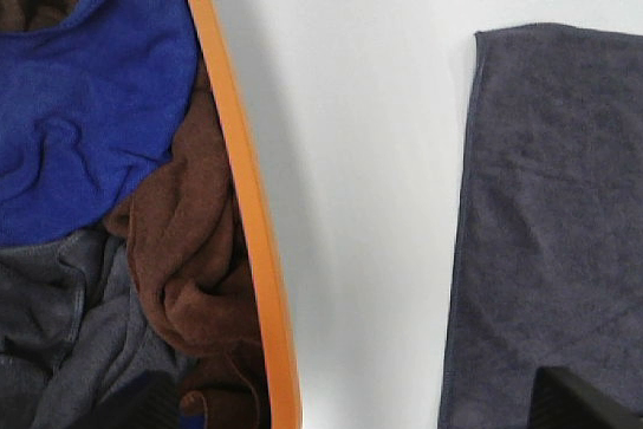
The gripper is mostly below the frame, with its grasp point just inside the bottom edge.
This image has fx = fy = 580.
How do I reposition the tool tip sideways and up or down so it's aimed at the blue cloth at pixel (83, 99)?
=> 171 mm to the left, 33 mm up
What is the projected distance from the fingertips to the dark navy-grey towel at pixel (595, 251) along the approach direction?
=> 307 mm
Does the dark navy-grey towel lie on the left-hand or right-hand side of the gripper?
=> Right
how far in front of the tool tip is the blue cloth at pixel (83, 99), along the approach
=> 297 mm
